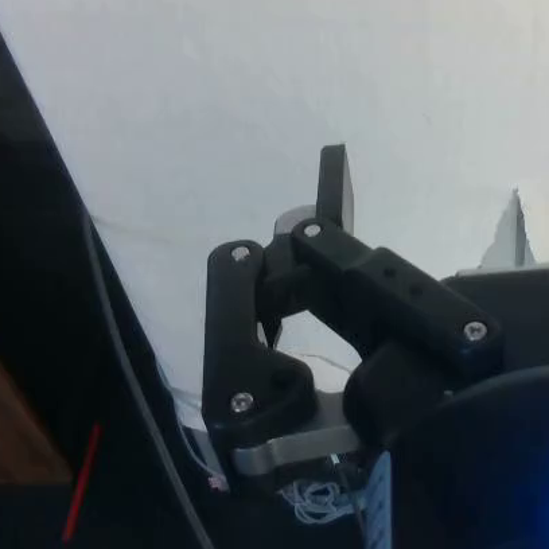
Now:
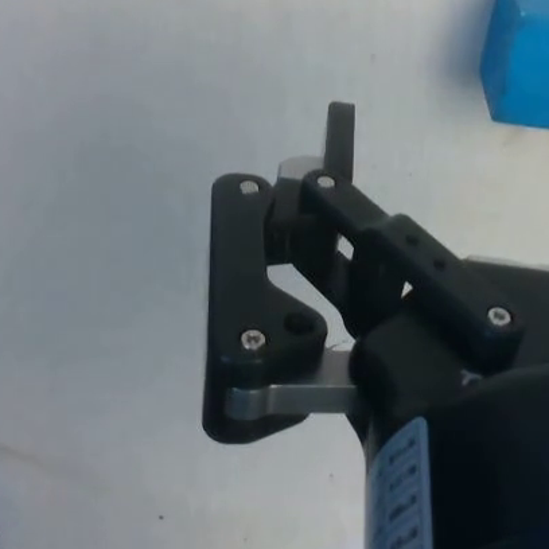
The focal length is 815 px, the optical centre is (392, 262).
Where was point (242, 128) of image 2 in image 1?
out of view
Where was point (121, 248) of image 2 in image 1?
[166, 90]
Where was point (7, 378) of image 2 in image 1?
[118, 200]
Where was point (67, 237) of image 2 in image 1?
[129, 87]
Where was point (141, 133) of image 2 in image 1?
[156, 1]
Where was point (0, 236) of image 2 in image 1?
[86, 93]
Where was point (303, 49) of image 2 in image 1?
out of view
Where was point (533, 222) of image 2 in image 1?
[454, 23]
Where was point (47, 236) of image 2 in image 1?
[116, 88]
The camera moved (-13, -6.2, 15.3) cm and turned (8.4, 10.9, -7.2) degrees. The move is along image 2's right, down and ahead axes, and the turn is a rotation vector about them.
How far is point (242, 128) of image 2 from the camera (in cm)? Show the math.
Same point in image 1: out of view, so can't triangulate
Estimated depth ≈ 40.5 cm
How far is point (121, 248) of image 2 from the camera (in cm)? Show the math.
Same point in image 1: (166, 90)
Lens distortion: small
Corrected for the turn = (166, 90) rotated by (-8.4, -10.9, 7.2) degrees = (13, 166)
Shift in x = 13 − 121 = -108 px
Pixels from centre = 13 − 392 = -379 px
Depth = (focal length × move right − pixels from centre × move ahead) ÷ shift = (815 × (-13) − (-379) × 15.3) ÷ (-108) = (-10595 − (-5798.7)) ÷ (-108) = -4796.3 ÷ (-108) = 44.4 cm
